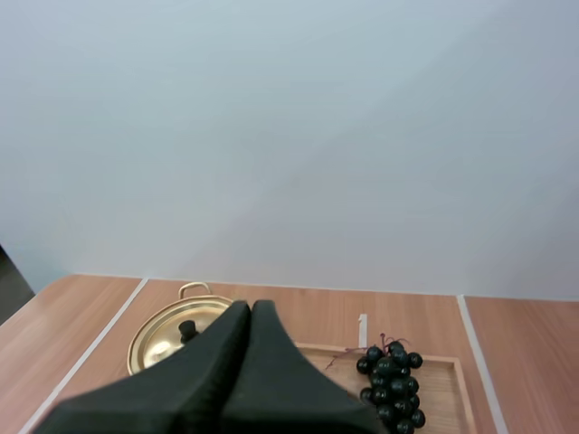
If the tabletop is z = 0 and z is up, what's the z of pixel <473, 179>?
22.2 cm
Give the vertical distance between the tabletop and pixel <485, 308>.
0.0 cm
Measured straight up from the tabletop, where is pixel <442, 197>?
19.3 cm
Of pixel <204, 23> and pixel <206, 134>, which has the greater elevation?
Pixel <204, 23>
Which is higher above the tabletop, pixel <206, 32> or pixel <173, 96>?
Pixel <206, 32>
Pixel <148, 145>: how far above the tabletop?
28.9 cm
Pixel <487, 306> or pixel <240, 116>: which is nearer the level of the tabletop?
Pixel <487, 306>
